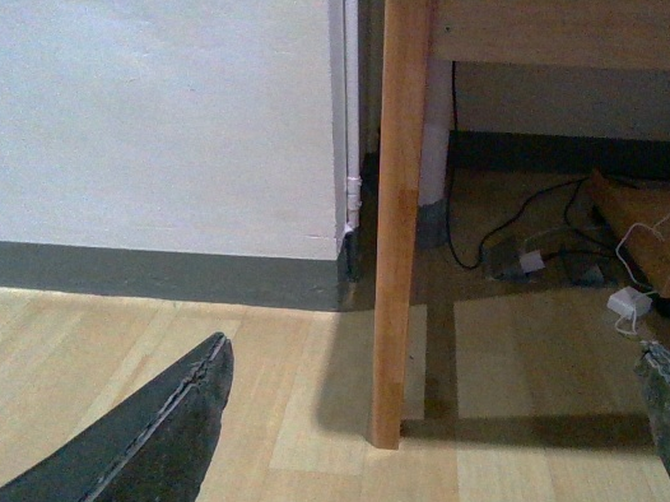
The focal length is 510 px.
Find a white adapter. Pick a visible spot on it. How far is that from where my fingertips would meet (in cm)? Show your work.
Where the fingertips would meet: at (432, 356), depth: about 10.2 cm
White adapter: at (627, 300), depth: about 95.3 cm
Forward = object depth - fingertip depth = 95.3 - 10.2 = 85.1 cm
Right of the fingertips: about 44.2 cm
Down from the fingertips: about 7.4 cm
Straight-line distance = sqrt(forward^2 + right^2 + down^2) = sqrt(85.1^2 + 44.2^2 + 7.4^2) = 96.2 cm
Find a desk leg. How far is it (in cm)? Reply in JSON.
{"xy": [404, 83], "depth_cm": 42.3}
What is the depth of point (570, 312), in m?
0.950
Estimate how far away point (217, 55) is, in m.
0.684
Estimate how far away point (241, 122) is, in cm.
73.3
